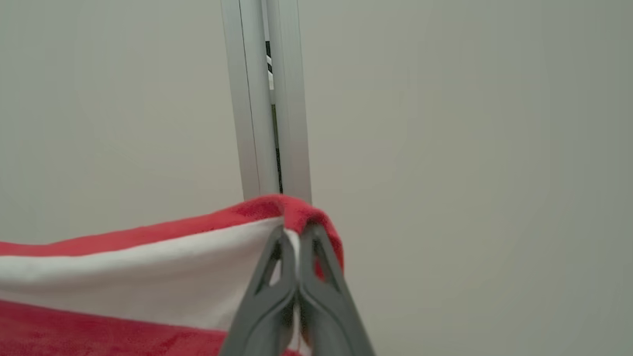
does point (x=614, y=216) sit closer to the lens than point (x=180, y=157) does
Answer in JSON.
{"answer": true}
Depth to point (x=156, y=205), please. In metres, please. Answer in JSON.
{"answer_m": 0.369}
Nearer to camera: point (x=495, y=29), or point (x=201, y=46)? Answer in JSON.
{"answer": "point (x=495, y=29)"}
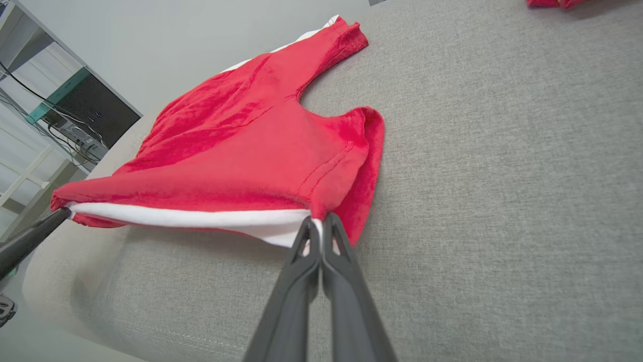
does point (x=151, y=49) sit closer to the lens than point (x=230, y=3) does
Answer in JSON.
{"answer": false}
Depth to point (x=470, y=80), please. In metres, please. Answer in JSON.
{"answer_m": 0.187}
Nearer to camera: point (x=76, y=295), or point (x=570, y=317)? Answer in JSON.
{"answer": "point (x=570, y=317)"}
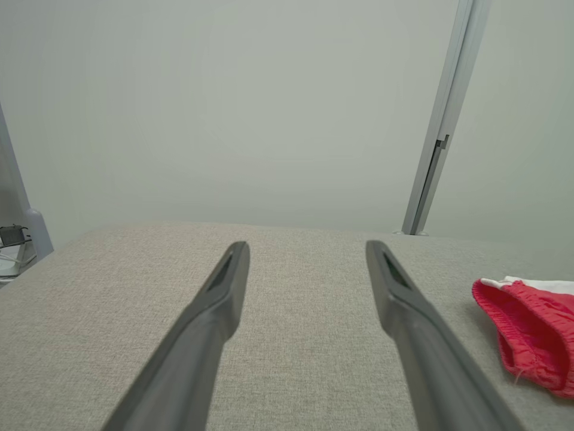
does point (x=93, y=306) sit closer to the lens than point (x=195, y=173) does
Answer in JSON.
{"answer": true}
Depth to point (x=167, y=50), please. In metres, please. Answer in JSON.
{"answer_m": 0.553}
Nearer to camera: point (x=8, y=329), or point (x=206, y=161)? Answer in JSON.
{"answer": "point (x=8, y=329)"}
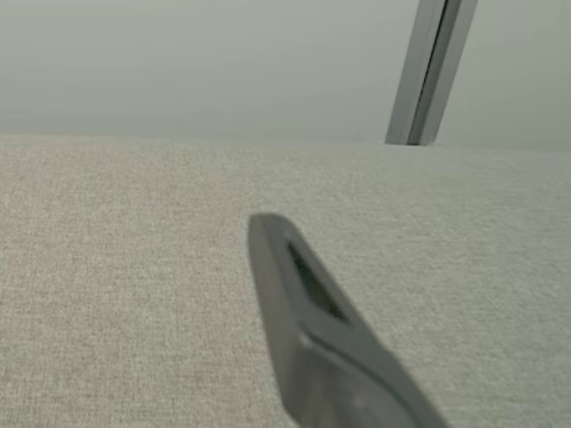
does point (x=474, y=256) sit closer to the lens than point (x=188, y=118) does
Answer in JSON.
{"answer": true}
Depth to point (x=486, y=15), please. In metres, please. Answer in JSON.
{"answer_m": 0.731}
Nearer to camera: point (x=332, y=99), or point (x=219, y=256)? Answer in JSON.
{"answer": "point (x=219, y=256)"}
